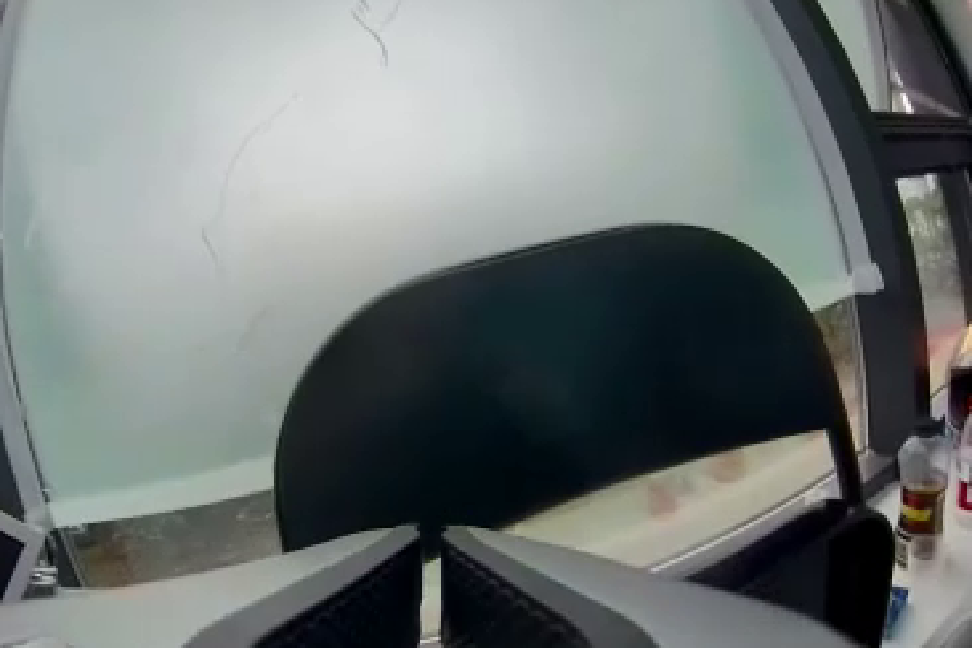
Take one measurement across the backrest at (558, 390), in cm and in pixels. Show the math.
Physical span ~ 17.0 cm
Opposite edges: (545, 245), (568, 497)
Span in the image = sqrt((568 - 545)**2 + (497 - 245)**2) = 253 px
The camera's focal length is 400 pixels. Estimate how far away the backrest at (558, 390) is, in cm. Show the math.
Distance = focal length * physical span / span in the image = 400 * 17.0 / 253 = 26.9 cm
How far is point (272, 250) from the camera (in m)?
0.532
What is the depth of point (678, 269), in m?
0.262
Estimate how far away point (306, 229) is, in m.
0.534
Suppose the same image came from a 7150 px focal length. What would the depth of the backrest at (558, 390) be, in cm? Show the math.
Distance = focal length * physical span / span in the image = 7150 * 17.0 / 253 = 480.4 cm
